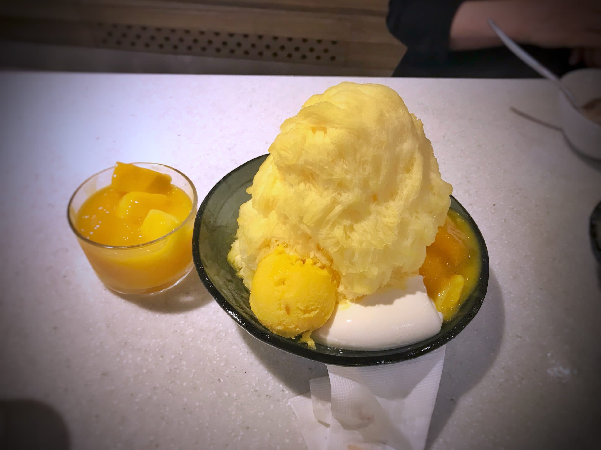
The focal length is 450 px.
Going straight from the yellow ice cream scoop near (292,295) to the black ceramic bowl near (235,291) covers 51mm.
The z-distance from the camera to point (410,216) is 259mm.
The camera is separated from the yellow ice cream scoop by 247mm.
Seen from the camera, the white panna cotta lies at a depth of 256mm.
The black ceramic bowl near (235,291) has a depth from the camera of 282mm.
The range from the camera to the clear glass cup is 301mm.
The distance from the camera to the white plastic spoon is 413mm.
